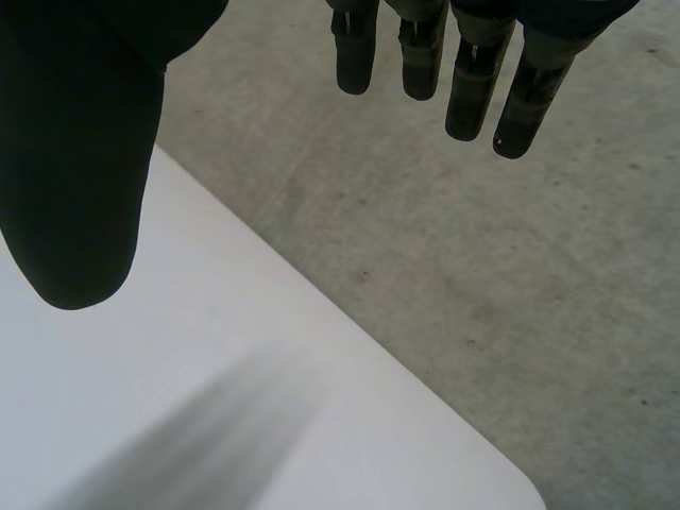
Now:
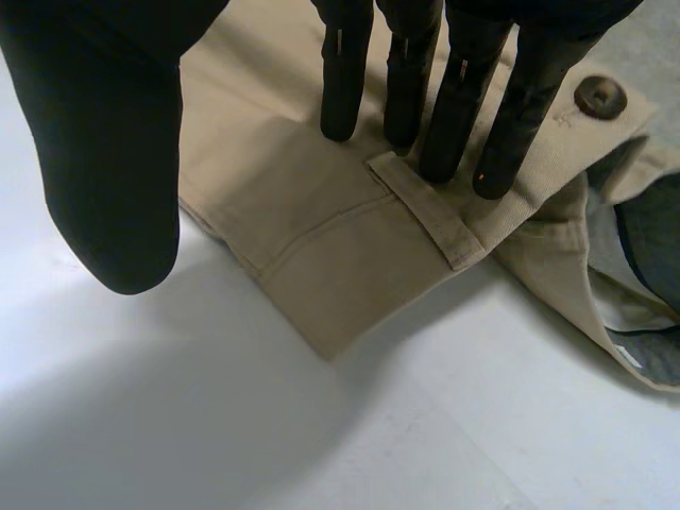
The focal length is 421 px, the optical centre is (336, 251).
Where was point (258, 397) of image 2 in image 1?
out of view
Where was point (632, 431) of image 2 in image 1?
out of view
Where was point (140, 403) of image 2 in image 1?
out of view
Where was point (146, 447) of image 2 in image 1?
out of view
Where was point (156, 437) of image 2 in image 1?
out of view
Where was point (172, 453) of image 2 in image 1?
out of view
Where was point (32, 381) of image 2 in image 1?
out of view
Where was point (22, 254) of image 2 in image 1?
out of view
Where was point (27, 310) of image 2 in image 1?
out of view
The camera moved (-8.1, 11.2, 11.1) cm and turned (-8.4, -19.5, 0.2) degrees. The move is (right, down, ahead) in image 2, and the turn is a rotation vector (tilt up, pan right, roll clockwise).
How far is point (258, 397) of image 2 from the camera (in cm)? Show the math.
Match in image 1: out of view, so can't triangulate
Depth ≈ 24.2 cm
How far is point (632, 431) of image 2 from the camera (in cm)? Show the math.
Match in image 1: out of view, so can't triangulate
Depth ≈ 31.1 cm
